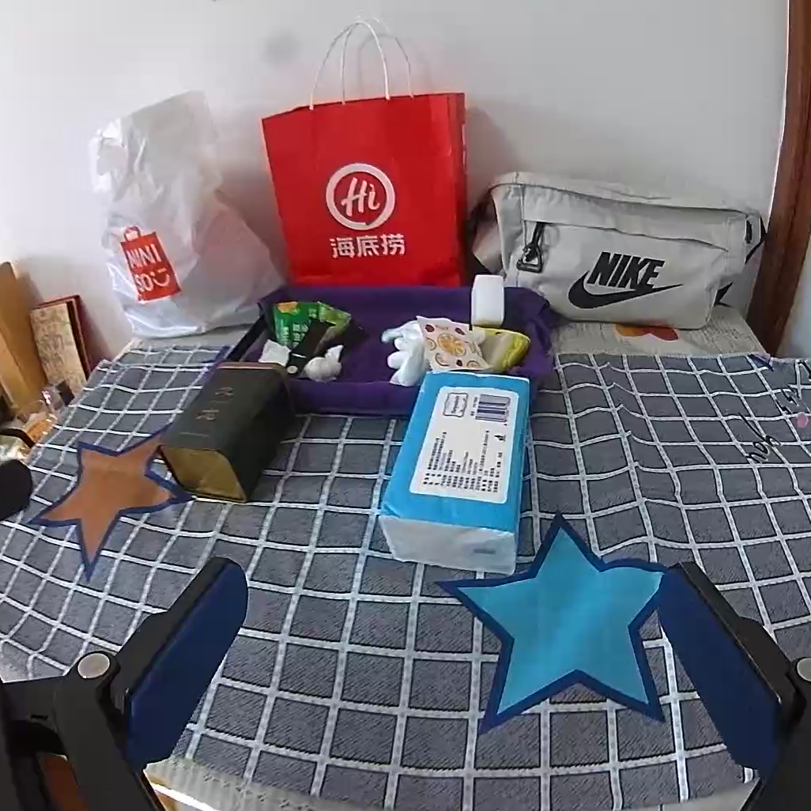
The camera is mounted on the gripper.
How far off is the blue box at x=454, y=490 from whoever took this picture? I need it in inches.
~12.5in
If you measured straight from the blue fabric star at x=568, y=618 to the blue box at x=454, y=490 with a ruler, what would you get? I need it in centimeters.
~11.5cm
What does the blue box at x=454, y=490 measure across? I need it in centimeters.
~8.7cm
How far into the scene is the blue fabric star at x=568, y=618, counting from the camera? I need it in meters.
~0.296m
